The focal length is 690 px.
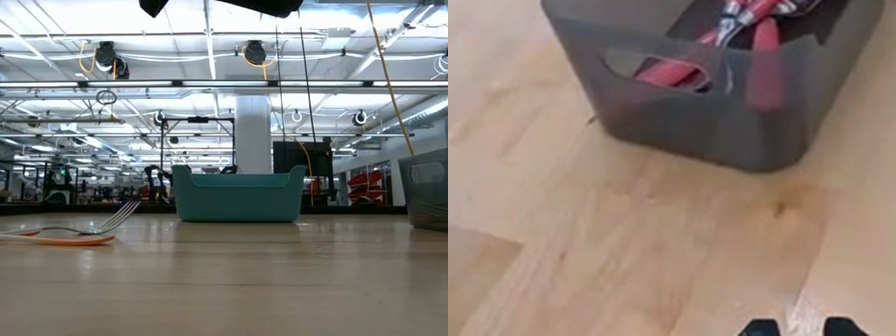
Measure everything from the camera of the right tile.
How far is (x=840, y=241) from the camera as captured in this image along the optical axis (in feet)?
1.034

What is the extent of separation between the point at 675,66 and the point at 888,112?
0.412 feet

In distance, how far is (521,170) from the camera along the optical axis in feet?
1.273

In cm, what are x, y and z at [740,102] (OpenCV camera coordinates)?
(3.2, -3.0, 31.9)

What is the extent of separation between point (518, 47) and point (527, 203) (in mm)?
149

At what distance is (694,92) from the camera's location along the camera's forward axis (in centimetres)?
32.4

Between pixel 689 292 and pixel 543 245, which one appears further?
pixel 543 245

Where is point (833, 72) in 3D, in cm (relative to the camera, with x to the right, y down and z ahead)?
(8.5, -4.9, 36.0)

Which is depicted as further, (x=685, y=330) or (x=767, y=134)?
(x=767, y=134)

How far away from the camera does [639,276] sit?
0.321 m

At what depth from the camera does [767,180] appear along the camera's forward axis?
13.79 inches

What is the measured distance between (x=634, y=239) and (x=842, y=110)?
0.452 ft

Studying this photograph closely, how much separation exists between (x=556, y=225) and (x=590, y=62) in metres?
0.083

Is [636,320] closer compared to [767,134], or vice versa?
[636,320]

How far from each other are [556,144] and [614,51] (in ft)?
0.247

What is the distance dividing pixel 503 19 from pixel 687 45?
234 millimetres

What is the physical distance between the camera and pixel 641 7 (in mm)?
425

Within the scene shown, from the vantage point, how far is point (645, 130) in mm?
367

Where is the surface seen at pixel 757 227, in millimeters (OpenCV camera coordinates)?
(42, 29, 330)

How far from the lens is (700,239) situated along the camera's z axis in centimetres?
33.0

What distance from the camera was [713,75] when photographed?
31.3cm
